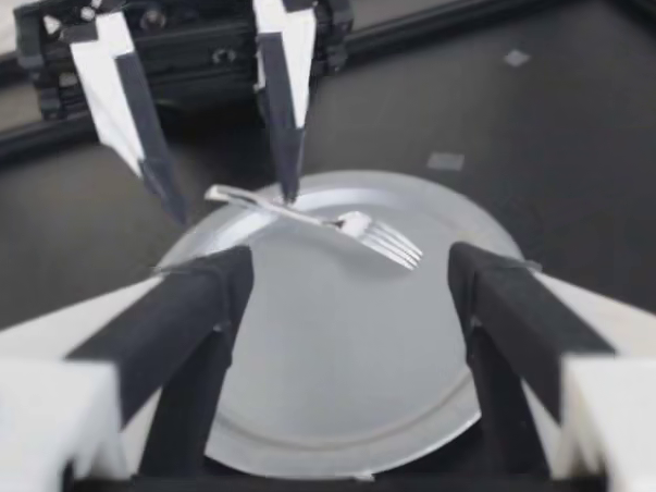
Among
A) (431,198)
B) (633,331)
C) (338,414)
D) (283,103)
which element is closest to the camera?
(633,331)

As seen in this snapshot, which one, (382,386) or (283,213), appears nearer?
(382,386)

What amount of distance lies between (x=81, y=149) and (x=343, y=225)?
307 millimetres

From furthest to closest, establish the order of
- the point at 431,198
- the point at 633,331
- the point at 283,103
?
the point at 431,198 → the point at 283,103 → the point at 633,331

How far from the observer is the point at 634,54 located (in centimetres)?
65.9

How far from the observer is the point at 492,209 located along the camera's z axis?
1.725ft

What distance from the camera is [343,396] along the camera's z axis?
0.416m

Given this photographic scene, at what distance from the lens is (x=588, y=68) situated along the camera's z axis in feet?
2.148

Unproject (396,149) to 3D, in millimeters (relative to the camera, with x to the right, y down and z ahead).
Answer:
(59, -83, 601)

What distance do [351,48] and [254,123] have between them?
144 mm

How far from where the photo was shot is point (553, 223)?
504 mm

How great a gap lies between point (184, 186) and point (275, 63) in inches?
12.68

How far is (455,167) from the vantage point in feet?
1.872

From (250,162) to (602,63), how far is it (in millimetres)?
344

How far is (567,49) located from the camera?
0.684 meters

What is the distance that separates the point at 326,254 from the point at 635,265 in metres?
0.213

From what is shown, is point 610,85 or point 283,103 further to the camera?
point 610,85

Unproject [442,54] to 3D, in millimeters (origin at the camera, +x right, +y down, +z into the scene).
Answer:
(117, -195, 712)

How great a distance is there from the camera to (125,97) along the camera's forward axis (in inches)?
11.28

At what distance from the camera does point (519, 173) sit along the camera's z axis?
0.553 metres

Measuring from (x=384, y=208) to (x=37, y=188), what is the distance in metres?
0.327

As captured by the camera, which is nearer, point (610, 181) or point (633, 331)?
point (633, 331)

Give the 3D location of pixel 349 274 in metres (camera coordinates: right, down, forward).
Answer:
(0.015, 0.020, 0.492)
